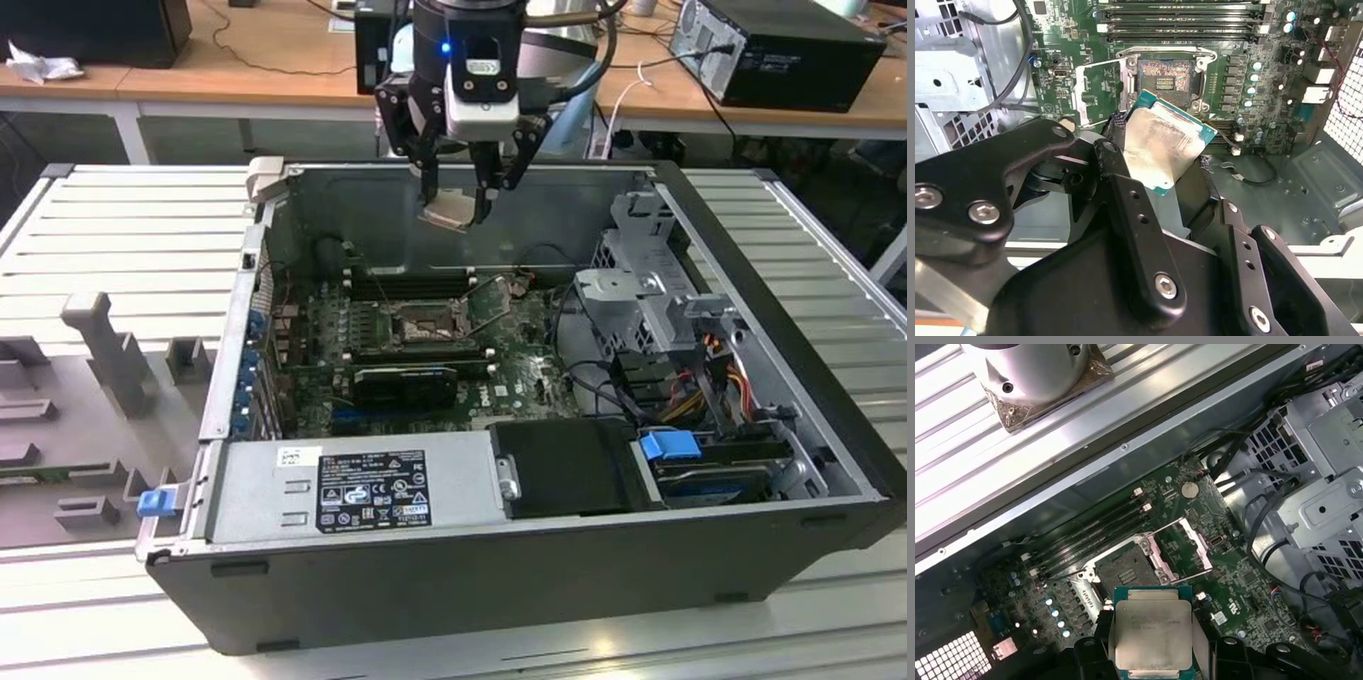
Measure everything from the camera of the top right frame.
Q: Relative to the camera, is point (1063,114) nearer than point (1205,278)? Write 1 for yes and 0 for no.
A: 0
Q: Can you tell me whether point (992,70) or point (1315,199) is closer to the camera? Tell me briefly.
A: Point (1315,199) is closer to the camera.
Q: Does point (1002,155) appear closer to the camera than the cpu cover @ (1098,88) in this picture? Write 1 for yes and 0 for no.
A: 1
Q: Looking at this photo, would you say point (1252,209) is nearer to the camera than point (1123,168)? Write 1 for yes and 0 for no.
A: 0
